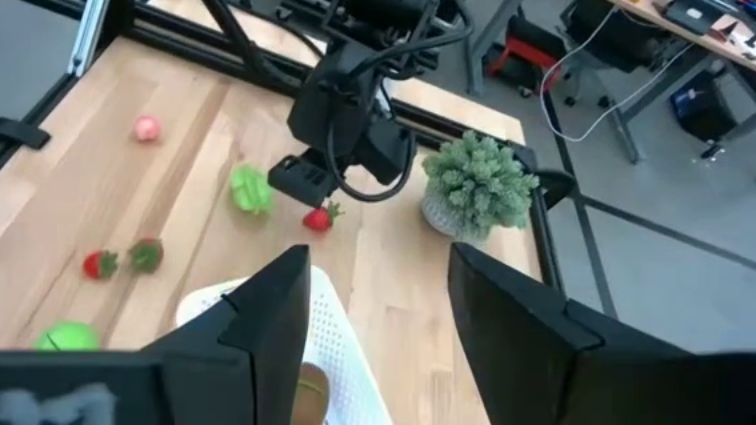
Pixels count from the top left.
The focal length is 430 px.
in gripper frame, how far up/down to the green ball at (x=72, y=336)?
down 7.6 in
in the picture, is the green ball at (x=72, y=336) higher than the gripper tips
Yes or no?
no
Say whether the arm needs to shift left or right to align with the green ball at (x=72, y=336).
left
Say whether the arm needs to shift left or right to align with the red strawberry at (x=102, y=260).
left
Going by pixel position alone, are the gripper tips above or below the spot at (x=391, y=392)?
above
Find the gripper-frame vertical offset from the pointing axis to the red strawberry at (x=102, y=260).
down 6.5 in
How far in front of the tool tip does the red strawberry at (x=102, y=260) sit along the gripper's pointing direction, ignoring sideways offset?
around 11.1 in
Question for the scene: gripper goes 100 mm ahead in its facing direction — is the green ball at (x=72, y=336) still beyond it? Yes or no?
yes
